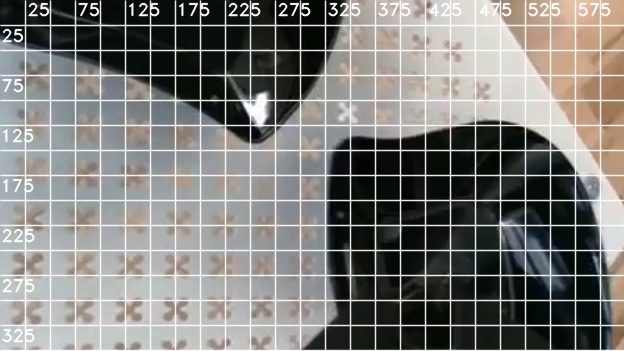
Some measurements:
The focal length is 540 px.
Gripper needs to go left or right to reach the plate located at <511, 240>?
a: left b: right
b
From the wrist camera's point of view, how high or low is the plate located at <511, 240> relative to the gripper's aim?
0.006 meters up
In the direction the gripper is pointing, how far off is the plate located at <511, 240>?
0.031 meters
